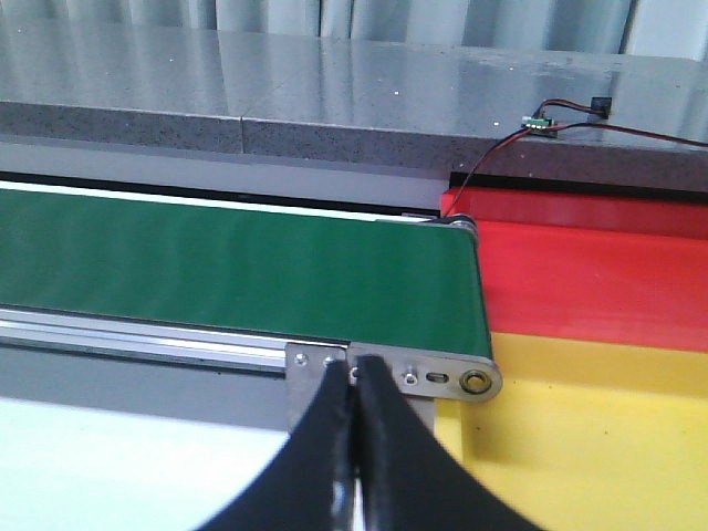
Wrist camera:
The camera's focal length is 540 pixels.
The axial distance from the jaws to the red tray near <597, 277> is 13.9 in.
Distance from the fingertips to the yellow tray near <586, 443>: 10.2 in.
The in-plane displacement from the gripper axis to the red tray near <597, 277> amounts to 8.5 in right and 4.8 in down.
